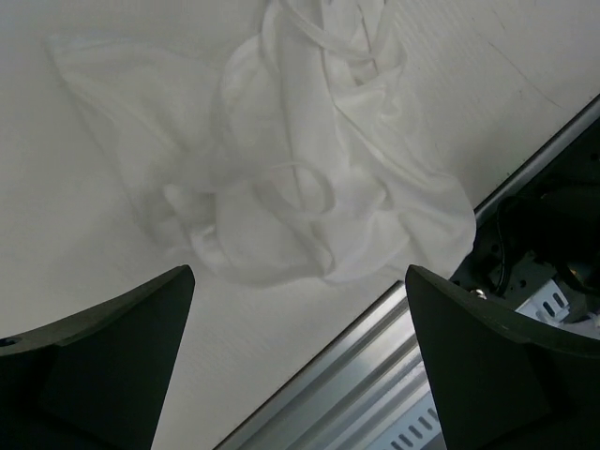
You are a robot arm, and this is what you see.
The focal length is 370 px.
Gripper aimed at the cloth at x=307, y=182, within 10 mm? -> No.
